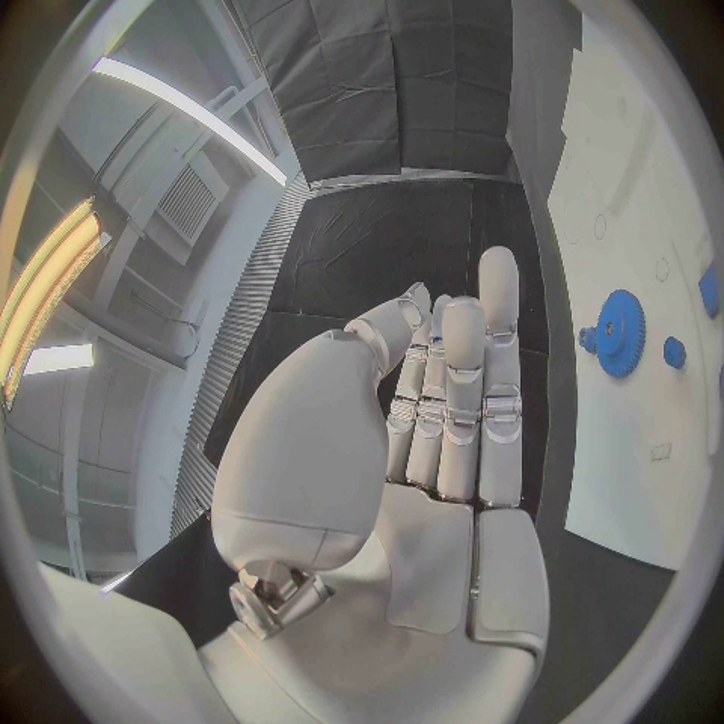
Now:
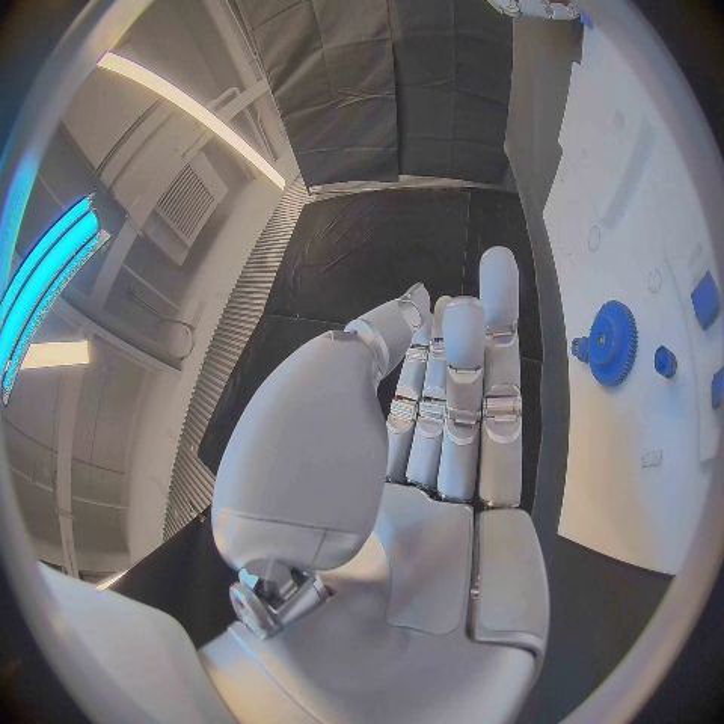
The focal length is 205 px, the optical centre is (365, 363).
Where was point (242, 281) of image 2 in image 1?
[245, 279]
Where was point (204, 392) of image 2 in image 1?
[209, 391]
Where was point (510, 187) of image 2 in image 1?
[513, 177]
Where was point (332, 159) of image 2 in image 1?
[333, 153]
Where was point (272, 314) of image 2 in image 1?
[275, 311]
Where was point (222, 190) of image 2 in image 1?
[223, 189]
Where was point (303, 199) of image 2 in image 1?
[305, 195]
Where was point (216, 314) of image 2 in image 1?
[219, 313]
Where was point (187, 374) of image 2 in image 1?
[192, 373]
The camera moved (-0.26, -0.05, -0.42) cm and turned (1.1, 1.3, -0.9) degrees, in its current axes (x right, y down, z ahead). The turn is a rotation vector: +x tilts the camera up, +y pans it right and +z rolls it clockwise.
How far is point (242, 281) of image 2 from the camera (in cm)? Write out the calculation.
Same point in image 1: (245, 279)
Lens distortion: too large to triangulate
Depth ≈ 128.0 cm
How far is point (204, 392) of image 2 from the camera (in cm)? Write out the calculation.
Same point in image 1: (209, 391)
Lens distortion: too large to triangulate
Depth ≈ 104.2 cm
